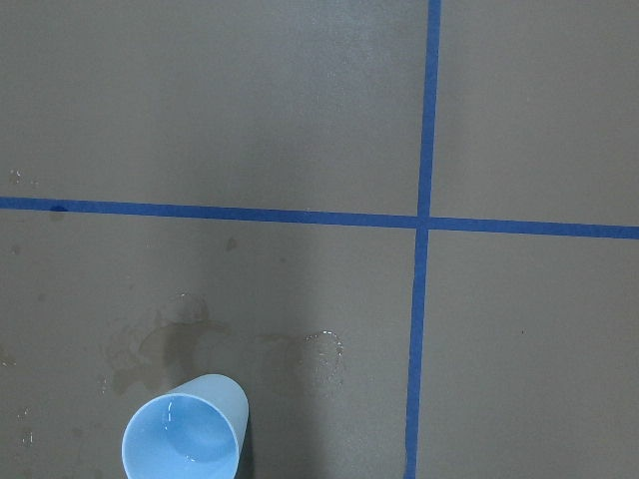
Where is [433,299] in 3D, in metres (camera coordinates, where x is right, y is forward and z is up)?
(0.092, 0.373, -0.050)

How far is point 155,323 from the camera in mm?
385

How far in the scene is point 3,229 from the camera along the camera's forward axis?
39.2cm

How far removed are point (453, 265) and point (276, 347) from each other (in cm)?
16.0

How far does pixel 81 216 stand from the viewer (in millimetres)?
389

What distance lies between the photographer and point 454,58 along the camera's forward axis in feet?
1.22

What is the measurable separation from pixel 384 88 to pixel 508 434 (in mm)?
298

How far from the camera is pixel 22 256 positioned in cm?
39.1

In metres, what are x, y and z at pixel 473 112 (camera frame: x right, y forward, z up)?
(0.124, 0.372, 0.102)

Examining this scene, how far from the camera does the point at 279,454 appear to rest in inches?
14.96

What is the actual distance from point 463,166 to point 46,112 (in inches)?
13.89

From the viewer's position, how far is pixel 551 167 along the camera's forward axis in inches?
14.52

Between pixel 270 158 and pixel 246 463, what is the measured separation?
25.4cm

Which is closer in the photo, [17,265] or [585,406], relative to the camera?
[585,406]

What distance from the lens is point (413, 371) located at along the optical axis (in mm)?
374

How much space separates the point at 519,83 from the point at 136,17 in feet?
1.06

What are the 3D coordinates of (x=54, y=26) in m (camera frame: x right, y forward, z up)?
(-0.226, 0.391, 0.181)

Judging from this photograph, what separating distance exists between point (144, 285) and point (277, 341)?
121 mm

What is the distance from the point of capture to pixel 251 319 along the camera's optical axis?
381 mm
